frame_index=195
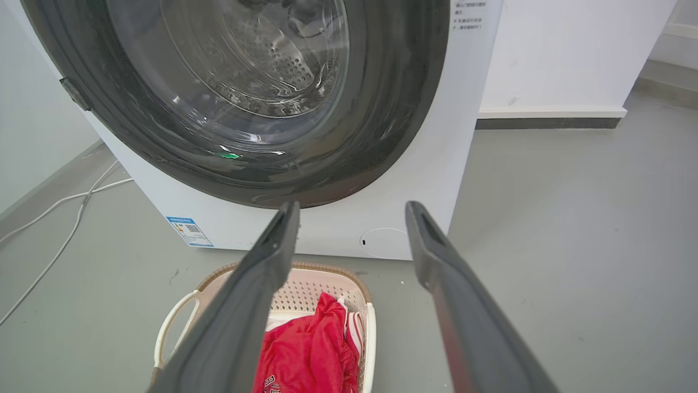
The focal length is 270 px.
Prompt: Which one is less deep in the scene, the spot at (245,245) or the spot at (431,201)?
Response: The spot at (431,201).

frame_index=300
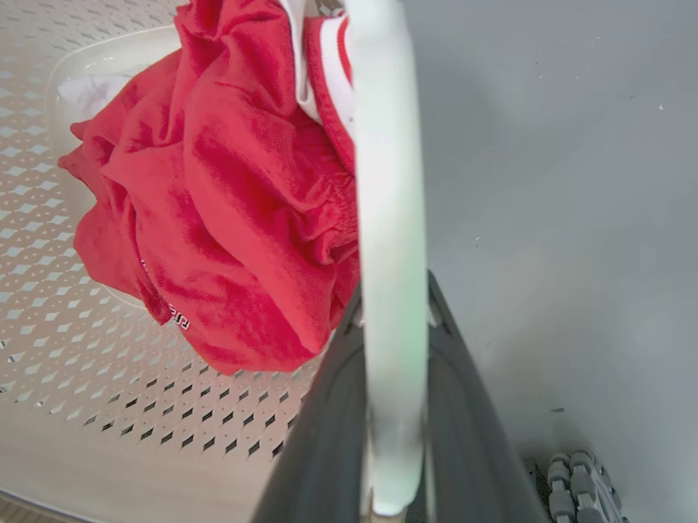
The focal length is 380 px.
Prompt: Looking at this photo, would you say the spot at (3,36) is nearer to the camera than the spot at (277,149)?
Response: No.

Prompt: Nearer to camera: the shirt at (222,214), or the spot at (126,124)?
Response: The shirt at (222,214).

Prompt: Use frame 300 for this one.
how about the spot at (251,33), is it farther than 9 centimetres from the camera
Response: Yes.

